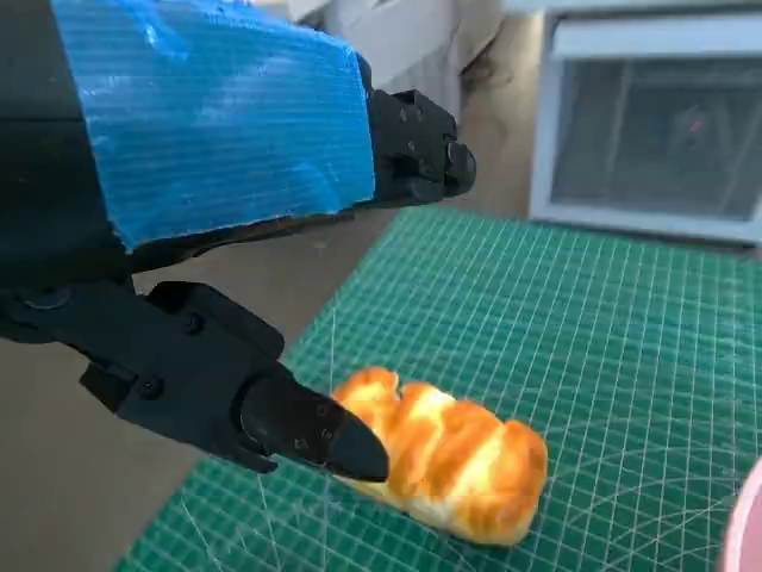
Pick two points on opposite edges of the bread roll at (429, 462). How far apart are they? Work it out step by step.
Actual span ≈ 5.6 cm
Edges: (409, 513), (456, 400)
Apparent span = sqrt((456 - 409)^2 + (513 - 400)^2) = 122 px
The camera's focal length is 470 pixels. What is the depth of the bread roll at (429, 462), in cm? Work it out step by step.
Distance = focal length * actual span / apparent span = 470 * 5.6 / 122 = 21.6 cm
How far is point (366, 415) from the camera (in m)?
0.23
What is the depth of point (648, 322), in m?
0.30
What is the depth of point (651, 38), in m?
0.60
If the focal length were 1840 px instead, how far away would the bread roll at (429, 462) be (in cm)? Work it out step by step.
Distance = focal length * actual span / apparent span = 1840 * 5.6 / 122 = 84.5 cm
